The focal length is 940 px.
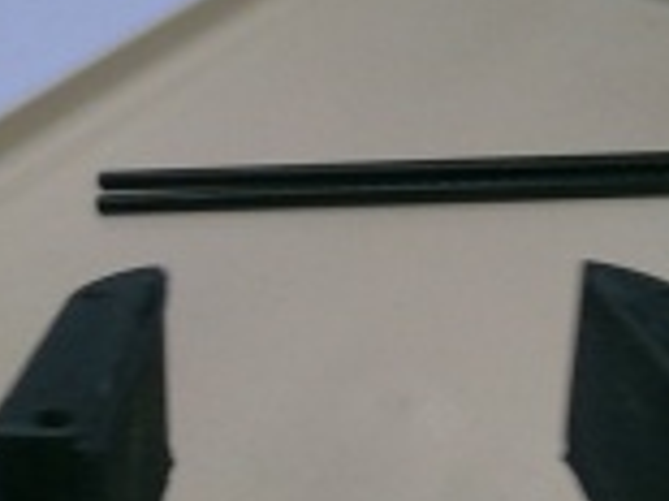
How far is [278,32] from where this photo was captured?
296 millimetres

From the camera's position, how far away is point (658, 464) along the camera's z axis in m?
0.085

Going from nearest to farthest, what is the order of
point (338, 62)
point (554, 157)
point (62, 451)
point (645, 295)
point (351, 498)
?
1. point (62, 451)
2. point (645, 295)
3. point (351, 498)
4. point (554, 157)
5. point (338, 62)

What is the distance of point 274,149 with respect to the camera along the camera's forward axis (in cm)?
25.3

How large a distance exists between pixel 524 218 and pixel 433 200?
23 millimetres

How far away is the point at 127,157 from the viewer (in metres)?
0.250

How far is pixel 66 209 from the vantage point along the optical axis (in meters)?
0.235

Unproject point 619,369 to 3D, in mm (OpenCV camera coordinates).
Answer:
(27, 11, 92)

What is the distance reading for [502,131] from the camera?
0.259 metres

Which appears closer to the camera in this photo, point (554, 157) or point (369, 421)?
point (369, 421)

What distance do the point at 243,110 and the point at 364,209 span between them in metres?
0.053

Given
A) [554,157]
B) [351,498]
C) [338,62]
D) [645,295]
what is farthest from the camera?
[338,62]

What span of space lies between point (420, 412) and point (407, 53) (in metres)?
0.132

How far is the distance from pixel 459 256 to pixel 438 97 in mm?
65

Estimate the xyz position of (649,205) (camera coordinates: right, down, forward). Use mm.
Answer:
(78, -11, 239)

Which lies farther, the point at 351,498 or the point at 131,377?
the point at 351,498

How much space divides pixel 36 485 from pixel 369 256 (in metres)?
0.156

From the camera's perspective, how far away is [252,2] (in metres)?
0.304

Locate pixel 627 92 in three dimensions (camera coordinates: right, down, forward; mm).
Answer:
(82, -44, 273)

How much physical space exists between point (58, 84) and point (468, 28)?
0.127 m

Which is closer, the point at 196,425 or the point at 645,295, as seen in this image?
the point at 645,295

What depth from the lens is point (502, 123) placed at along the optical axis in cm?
26.2

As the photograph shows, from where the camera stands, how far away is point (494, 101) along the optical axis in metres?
0.270
